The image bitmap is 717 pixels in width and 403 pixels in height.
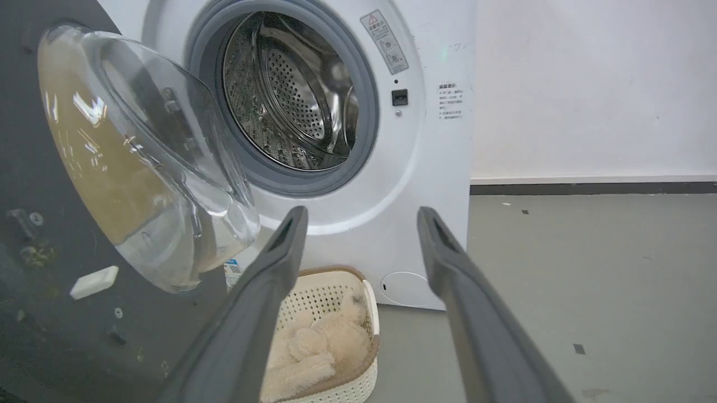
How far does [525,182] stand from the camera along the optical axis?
0.913 m

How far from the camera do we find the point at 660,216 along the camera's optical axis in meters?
0.750

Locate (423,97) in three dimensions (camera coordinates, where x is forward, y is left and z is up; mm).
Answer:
(376, -92, 141)

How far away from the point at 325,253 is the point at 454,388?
34.6cm

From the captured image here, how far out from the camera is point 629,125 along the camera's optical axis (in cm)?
75.5

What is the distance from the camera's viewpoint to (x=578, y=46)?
690 mm

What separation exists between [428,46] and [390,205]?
24.8cm

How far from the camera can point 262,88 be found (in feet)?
2.772

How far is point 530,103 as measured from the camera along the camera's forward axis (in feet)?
2.590

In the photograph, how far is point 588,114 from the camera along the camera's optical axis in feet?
2.518

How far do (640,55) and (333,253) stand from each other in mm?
930

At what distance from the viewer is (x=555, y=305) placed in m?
0.594

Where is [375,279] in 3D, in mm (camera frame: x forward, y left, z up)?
(593, -39, -172)

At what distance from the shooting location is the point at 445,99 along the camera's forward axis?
36.3 centimetres

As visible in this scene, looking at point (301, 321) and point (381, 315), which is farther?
point (381, 315)

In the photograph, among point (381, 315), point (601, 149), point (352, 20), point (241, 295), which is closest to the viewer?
point (241, 295)

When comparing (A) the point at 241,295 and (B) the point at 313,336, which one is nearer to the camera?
(A) the point at 241,295

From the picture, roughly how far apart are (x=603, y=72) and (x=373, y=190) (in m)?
0.745

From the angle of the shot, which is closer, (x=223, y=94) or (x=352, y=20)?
(x=352, y=20)

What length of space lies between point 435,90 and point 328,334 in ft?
1.414

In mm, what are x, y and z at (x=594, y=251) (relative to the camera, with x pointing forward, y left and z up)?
(696, -622, -134)

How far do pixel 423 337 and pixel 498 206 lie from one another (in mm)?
552

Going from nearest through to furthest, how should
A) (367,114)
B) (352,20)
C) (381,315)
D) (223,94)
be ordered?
(352,20) → (367,114) → (223,94) → (381,315)
